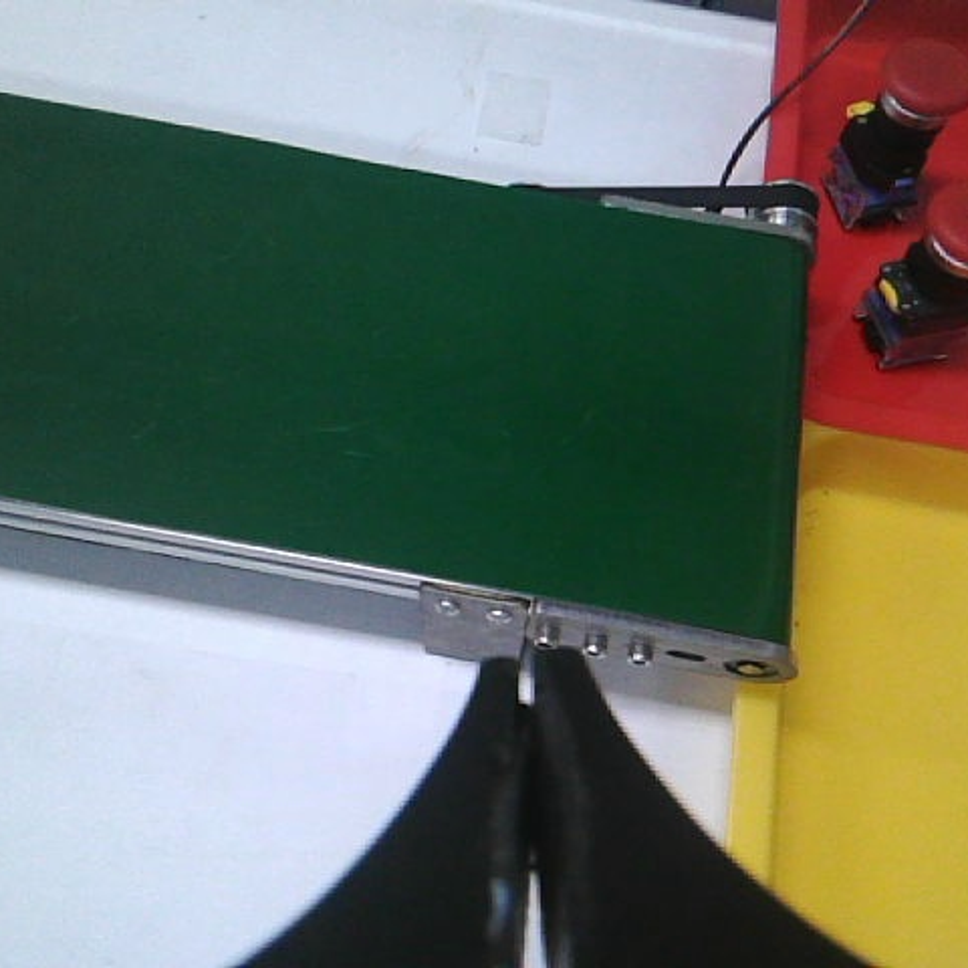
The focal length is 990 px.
### How would the gripper need to translate, in its own coordinates, for its tips to touch the yellow plastic tray near (966, 801)?
A. right by 146 mm, then up by 157 mm, then forward by 181 mm
B. right by 146 mm, then down by 157 mm, then forward by 181 mm
C. left by 146 mm, then down by 157 mm, then forward by 181 mm
D. left by 146 mm, then up by 157 mm, then forward by 181 mm
B

### Tell me the end-effector-frame translation to the red button near (930, 79).
A. right by 151 mm, then down by 73 mm, then forward by 316 mm
B. left by 151 mm, then down by 73 mm, then forward by 316 mm
C. right by 151 mm, then up by 73 mm, then forward by 316 mm
D. left by 151 mm, then up by 73 mm, then forward by 316 mm
C

